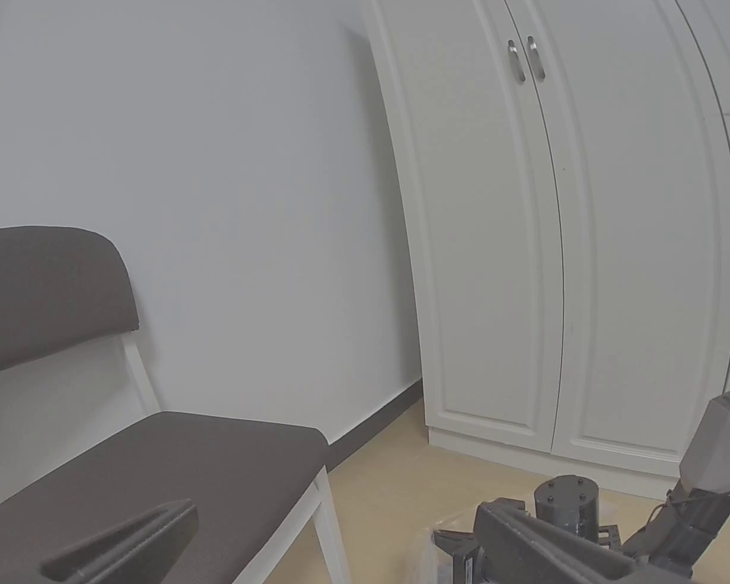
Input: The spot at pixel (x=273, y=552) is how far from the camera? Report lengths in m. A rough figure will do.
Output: Estimated at 0.23 m.
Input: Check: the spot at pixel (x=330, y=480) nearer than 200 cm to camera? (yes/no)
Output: Yes
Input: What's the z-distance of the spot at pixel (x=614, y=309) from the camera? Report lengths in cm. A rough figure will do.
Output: Around 58 cm.
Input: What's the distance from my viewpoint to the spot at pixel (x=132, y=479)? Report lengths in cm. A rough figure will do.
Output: Its depth is about 25 cm.
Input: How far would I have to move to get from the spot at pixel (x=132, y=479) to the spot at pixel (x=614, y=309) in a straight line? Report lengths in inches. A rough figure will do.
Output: It comes to 36 in.
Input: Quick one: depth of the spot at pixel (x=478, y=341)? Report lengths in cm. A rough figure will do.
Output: 80 cm from the camera.
